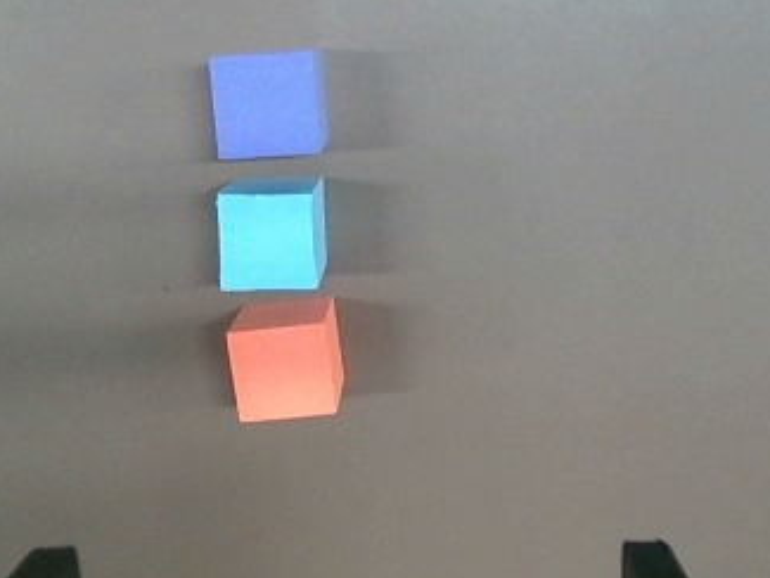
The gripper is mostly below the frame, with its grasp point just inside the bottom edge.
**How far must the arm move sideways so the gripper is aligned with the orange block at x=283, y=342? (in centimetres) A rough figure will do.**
Left 7 cm.

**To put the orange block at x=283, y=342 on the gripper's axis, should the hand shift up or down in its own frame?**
Down.

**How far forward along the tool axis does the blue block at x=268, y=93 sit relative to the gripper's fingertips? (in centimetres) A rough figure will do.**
38 cm.

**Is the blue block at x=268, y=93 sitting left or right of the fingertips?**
Left.

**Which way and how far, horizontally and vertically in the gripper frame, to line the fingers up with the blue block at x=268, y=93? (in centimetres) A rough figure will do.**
Left 7 cm, up 9 cm.

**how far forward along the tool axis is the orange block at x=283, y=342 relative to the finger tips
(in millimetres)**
401 mm.

